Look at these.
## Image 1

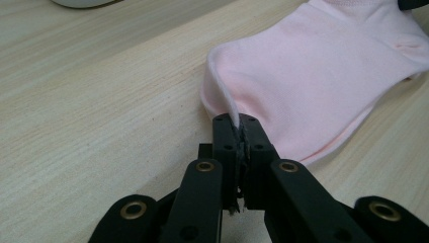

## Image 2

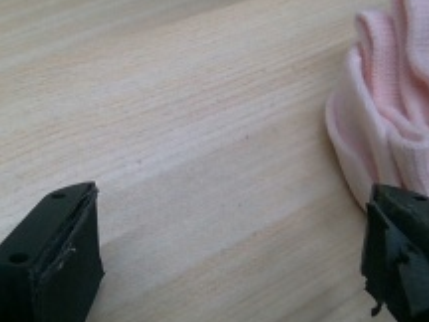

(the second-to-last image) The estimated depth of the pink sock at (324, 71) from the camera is 5 inches.
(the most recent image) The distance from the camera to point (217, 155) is 5 inches.
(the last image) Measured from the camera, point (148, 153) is 5 inches away.
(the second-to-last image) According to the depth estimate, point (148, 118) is 5 inches from the camera.
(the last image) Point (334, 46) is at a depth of 6 inches.
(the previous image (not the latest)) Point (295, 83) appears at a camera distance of 5 inches.
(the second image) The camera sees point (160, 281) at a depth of 4 inches.
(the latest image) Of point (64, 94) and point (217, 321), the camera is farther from point (64, 94).
